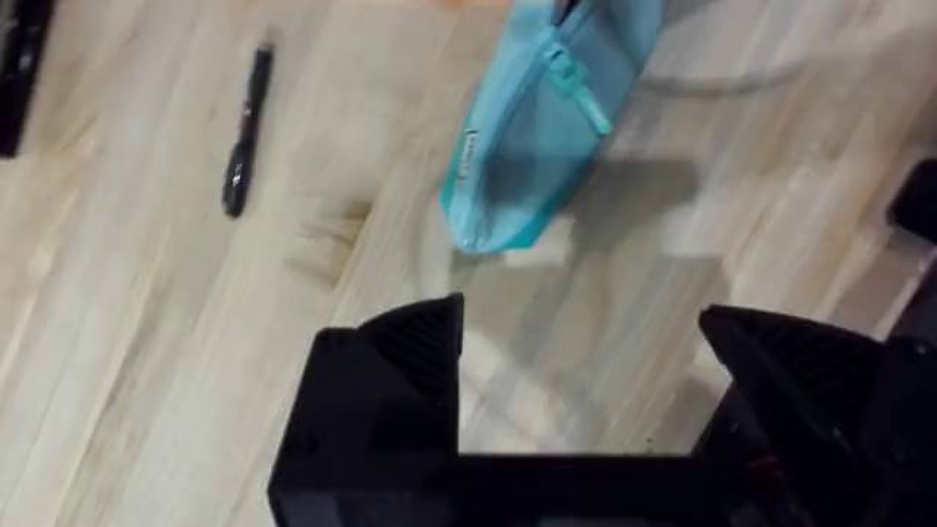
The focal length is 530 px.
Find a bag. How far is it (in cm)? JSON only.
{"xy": [564, 70], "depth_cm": 28.9}
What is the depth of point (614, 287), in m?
0.384
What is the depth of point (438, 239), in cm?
39.9
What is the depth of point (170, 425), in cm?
44.4
